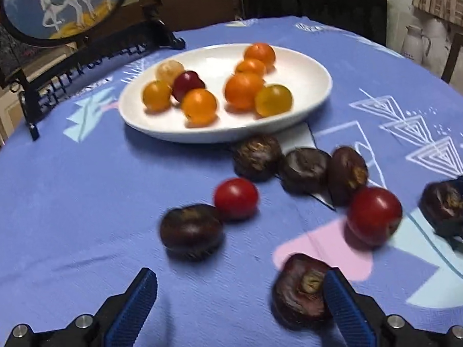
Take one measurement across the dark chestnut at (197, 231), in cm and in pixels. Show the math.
Real span ≈ 3.8 cm
Edge pixels: (161, 239), (223, 226)
Span in pixels = √((223 - 161)² + (239 - 226)²) = 63 px
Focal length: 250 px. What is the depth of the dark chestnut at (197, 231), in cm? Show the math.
Distance from the camera = focal length × real span / span in pixels = 250 × 3.8 / 63 = 15.1 cm
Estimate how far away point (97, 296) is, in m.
0.15
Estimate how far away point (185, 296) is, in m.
0.14
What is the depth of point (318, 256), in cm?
15.2
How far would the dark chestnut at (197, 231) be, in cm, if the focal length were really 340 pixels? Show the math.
Distance from the camera = focal length × real span / span in pixels = 340 × 3.8 / 63 = 20.5 cm
